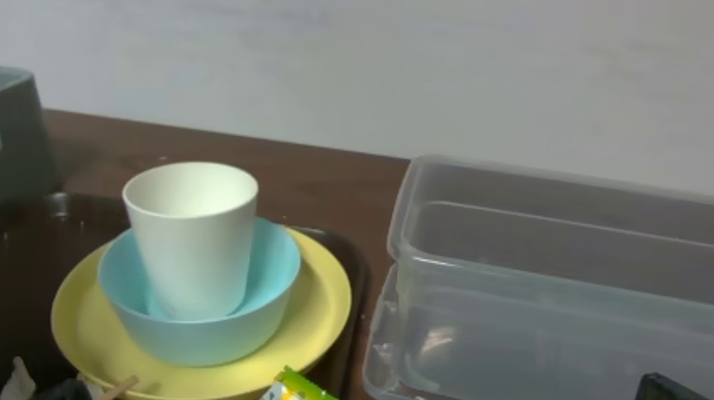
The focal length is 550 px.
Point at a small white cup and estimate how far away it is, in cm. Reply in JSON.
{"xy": [191, 198], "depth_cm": 34.5}
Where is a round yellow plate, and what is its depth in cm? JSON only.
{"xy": [180, 389], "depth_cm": 30.0}
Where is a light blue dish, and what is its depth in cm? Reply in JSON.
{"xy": [217, 340], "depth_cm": 30.2}
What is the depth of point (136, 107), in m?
0.636
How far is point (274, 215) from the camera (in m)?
0.483
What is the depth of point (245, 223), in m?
0.315
